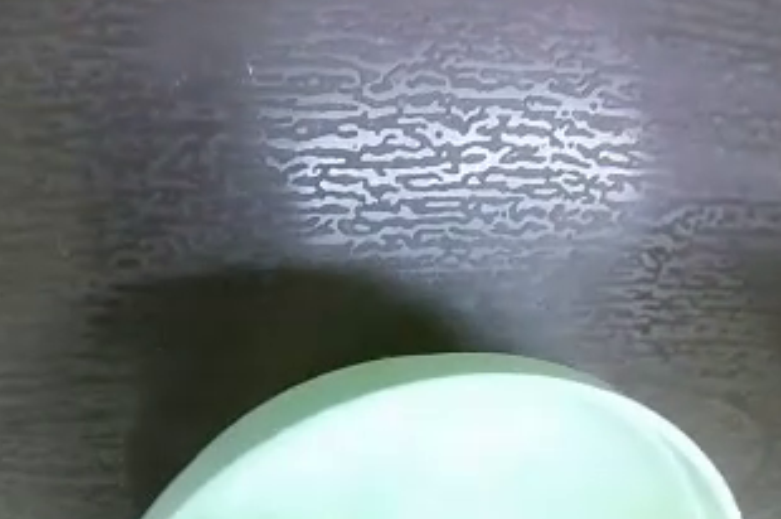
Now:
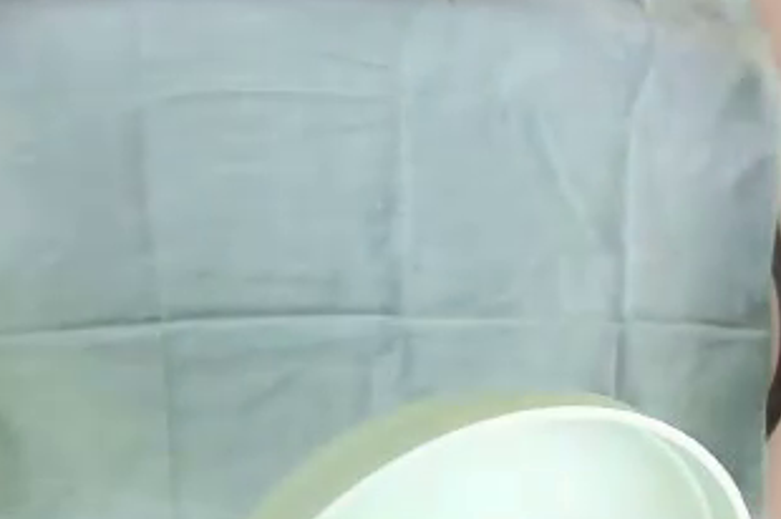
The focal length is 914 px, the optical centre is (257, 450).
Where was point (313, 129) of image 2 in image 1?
[627, 79]
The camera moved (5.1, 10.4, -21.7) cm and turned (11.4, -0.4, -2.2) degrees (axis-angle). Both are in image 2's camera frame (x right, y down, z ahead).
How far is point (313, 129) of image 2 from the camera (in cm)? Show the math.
Same point in image 1: (627, 79)
Lens distortion: too large to triangulate
Depth by eye ≈ 38.6 cm
